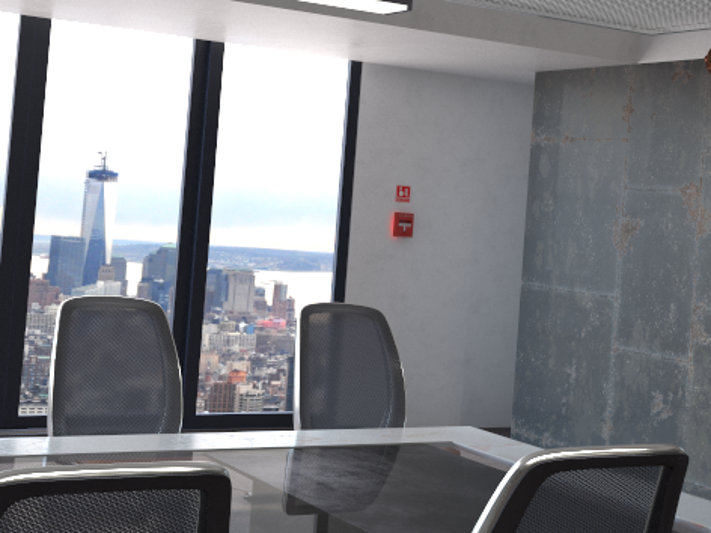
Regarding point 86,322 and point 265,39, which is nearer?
point 86,322

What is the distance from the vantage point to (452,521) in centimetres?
358

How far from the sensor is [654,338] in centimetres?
782

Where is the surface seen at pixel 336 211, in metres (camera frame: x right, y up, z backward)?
(-0.13, 0.38, -9.22)

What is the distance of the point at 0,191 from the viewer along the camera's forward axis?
26.6 ft

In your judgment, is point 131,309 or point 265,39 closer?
point 131,309

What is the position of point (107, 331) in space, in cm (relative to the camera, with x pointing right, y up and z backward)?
(-87, -23, -476)

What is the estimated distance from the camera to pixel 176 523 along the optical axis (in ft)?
6.96

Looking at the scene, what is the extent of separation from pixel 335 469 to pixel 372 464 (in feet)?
0.54

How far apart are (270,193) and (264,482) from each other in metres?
5.18

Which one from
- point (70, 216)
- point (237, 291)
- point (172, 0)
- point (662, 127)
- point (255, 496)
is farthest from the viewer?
point (237, 291)

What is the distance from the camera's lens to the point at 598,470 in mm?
2508

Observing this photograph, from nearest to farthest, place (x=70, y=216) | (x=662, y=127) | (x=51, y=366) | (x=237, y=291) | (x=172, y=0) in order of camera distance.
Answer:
1. (x=51, y=366)
2. (x=172, y=0)
3. (x=662, y=127)
4. (x=70, y=216)
5. (x=237, y=291)

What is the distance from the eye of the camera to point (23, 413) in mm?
8295

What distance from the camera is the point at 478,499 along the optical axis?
388 centimetres

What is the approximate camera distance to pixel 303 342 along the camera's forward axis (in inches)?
203

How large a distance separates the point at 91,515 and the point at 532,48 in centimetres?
604

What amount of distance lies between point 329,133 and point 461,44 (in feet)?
5.53

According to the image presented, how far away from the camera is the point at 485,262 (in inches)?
387

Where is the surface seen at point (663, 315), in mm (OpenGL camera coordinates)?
(1783, -280, -7766)

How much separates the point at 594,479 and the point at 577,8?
2.55 meters

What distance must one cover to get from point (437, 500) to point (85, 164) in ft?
16.7

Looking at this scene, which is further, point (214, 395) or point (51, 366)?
point (214, 395)
